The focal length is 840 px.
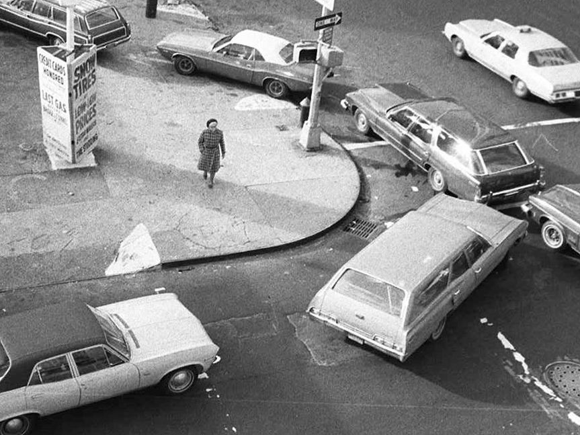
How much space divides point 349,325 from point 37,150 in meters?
8.39

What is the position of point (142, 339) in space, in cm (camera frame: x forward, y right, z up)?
(1181, -211, -174)

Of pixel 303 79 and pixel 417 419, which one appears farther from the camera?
pixel 303 79

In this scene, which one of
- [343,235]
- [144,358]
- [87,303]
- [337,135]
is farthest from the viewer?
[337,135]

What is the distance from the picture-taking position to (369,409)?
12550mm

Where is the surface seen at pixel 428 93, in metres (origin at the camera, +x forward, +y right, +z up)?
(22.37, 3.40, 3.12)

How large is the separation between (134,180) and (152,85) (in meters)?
4.76

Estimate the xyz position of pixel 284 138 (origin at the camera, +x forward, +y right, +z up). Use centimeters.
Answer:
(1964, -17, 179)

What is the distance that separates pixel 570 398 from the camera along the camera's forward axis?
13390 millimetres

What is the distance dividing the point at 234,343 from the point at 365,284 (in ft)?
7.42

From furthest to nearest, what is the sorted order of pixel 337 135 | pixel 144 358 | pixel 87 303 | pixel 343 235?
1. pixel 337 135
2. pixel 343 235
3. pixel 87 303
4. pixel 144 358

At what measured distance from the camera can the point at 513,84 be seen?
23069 millimetres

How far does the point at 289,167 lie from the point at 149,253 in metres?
4.57

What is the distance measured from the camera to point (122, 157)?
18.0 metres

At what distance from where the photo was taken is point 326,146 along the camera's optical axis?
64.2ft

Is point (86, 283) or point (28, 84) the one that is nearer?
point (86, 283)

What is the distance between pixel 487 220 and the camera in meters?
15.6

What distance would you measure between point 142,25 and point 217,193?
946 centimetres

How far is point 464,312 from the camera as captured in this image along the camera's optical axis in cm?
1492

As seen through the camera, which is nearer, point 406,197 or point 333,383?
point 333,383

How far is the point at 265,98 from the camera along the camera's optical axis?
2141 centimetres

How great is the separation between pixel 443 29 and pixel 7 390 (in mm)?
19461

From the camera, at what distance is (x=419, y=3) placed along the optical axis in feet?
92.7
